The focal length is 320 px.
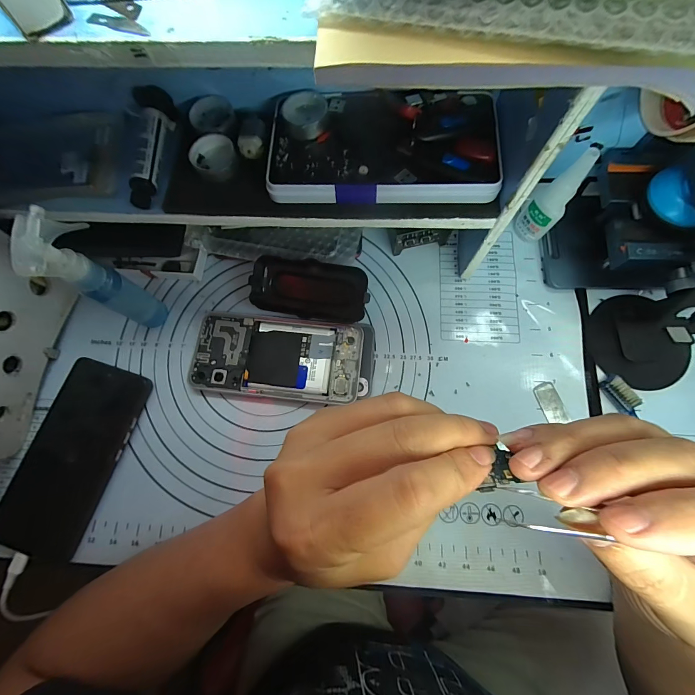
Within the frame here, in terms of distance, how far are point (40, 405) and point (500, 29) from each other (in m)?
0.43

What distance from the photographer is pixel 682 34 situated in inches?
4.05

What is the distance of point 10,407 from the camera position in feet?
0.92

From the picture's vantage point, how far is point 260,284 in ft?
1.03

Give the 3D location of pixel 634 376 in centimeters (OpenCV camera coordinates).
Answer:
(25.9, 2.6, 29.2)

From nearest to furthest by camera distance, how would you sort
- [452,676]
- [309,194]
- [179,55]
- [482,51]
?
[482,51] → [179,55] → [309,194] → [452,676]

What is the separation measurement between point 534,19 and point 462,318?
22.9cm

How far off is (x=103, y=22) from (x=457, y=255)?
29.4 centimetres

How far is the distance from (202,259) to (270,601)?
48.2 cm

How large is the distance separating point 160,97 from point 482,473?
351mm

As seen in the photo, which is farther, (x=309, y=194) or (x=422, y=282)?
(x=422, y=282)

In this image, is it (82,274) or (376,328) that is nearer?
(82,274)

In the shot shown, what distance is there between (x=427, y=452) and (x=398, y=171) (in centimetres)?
19.5

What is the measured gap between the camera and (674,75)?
0.382ft

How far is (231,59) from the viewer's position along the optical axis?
140mm

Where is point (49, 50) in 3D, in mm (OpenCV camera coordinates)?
(-131, -130, 142)

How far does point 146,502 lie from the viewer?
0.28 meters

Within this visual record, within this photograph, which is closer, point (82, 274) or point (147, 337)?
point (82, 274)

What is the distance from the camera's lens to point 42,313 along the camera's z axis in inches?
11.81

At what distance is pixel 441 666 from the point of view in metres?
0.31

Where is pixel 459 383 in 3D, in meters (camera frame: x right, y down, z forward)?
(0.104, 0.034, 0.301)

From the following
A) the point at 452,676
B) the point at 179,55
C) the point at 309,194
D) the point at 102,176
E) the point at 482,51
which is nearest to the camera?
the point at 482,51

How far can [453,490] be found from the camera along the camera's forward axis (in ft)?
0.40
